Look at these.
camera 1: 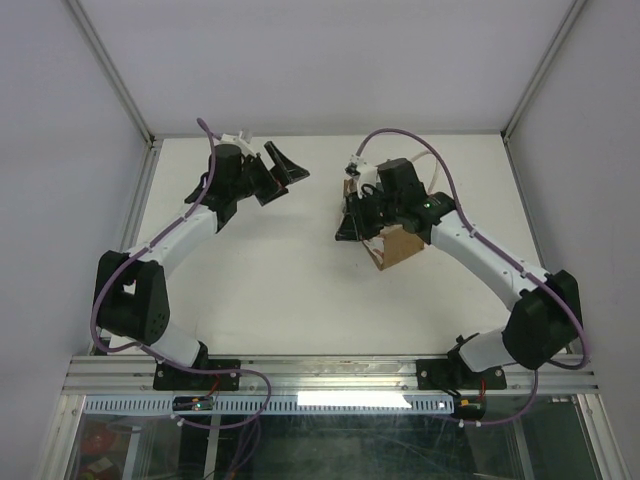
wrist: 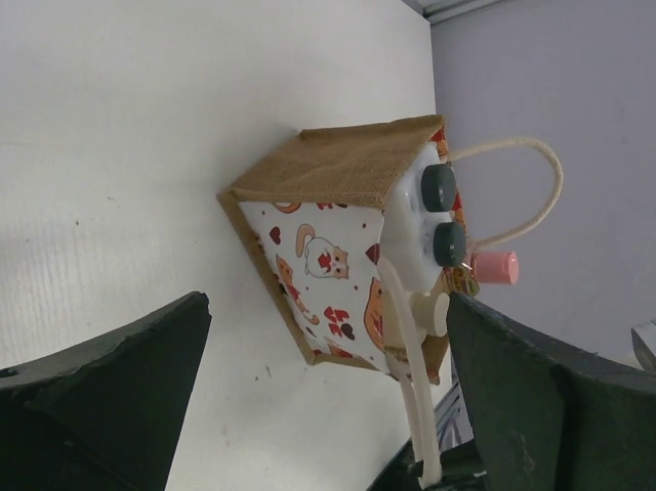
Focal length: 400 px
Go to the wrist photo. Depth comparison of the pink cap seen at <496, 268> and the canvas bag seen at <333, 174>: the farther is the pink cap.
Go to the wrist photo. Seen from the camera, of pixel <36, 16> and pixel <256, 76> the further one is pixel <256, 76>.
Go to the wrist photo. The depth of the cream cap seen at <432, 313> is 35cm.
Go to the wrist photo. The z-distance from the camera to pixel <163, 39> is 31cm.
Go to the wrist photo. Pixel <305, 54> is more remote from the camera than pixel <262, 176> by 8cm.
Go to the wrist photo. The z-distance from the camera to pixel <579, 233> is 68cm.
